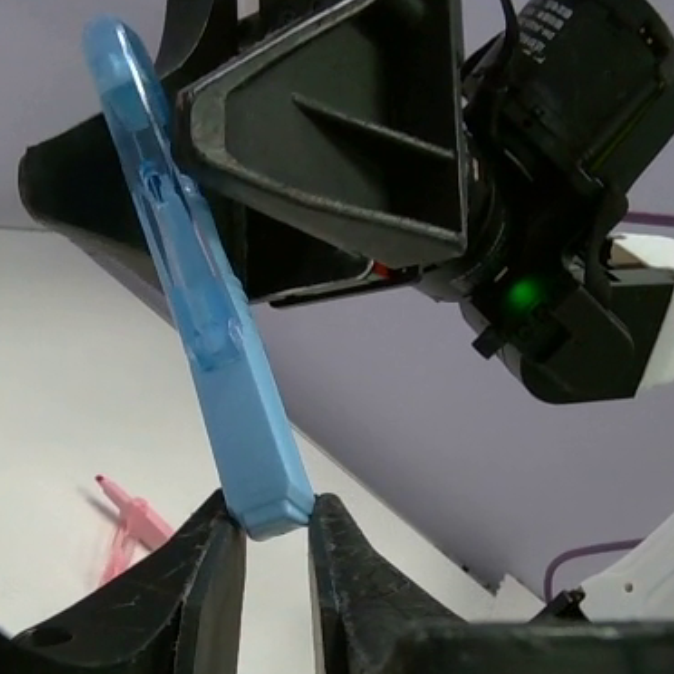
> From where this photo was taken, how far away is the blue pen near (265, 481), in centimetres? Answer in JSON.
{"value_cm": 12.9}
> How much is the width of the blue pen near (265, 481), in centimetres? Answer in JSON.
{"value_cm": 1.4}
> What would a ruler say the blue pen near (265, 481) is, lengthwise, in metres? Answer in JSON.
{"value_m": 0.105}
